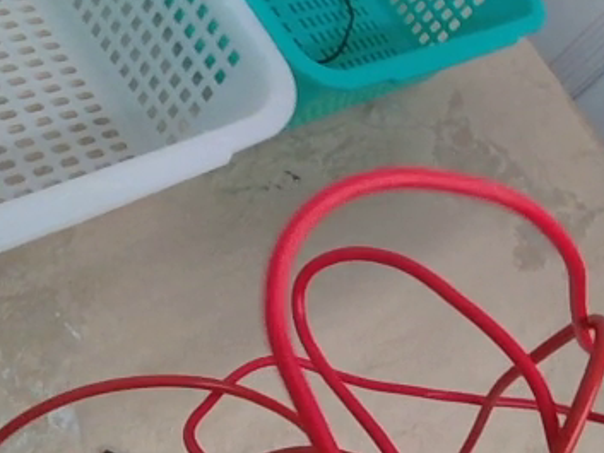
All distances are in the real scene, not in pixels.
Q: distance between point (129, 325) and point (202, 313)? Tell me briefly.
That's roughly 42 mm.
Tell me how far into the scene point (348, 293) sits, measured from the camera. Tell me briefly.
I'd estimate 433 mm.
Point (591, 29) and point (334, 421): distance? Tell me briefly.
It comes to 542 mm.
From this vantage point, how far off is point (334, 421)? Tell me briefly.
Point (334, 421) sits about 383 mm away.
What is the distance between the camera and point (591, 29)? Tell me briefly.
The camera is 709 mm from point (591, 29).
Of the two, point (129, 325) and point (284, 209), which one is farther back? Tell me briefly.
Point (284, 209) lies farther out.
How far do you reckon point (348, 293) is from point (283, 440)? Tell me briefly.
I get 110 mm.
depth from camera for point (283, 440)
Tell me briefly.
That's 364 mm.
